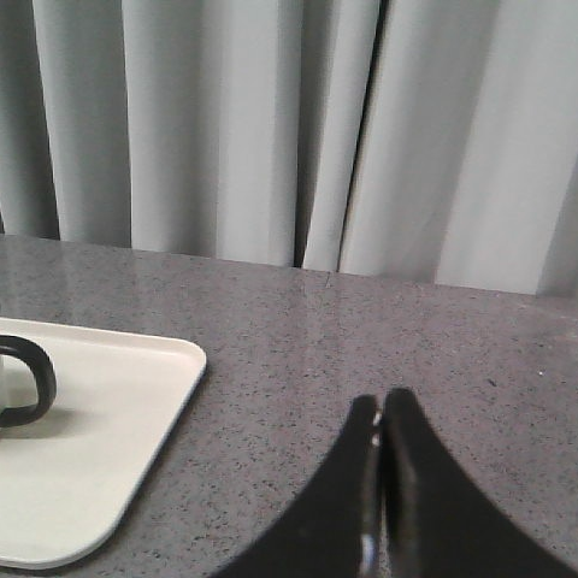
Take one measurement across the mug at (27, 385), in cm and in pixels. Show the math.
Physical size ≈ 5.6 cm
Edge pixels: (27, 340), (27, 423)
Apparent size = 423 − 340 = 83 px
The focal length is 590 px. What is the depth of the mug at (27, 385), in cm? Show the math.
Depth = focal length × physical size ÷ apparent size = 590 × 5.6 ÷ 83 = 39.8 cm
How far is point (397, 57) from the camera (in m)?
0.59
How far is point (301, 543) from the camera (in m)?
0.07
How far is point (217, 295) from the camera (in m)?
0.61
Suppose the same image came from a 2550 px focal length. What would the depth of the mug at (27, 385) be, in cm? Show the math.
Depth = focal length × physical size ÷ apparent size = 2550 × 5.6 ÷ 83 = 172.0 cm
